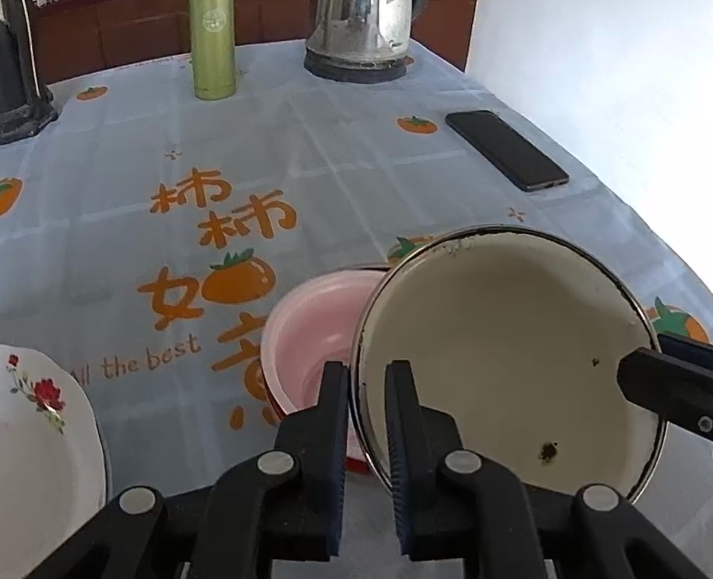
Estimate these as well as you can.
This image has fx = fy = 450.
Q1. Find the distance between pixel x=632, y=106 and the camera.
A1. Somewhere near 141.8 cm.

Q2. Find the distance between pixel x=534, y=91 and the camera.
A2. Somewhere near 194.6 cm.

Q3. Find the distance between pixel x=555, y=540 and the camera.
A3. Somewhere near 6.6 cm.

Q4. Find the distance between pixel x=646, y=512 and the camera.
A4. Somewhere near 21.5 cm.

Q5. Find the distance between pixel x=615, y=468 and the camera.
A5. Somewhere near 12.5 cm.

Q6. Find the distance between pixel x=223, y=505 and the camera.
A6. Somewhere near 7.0 cm.

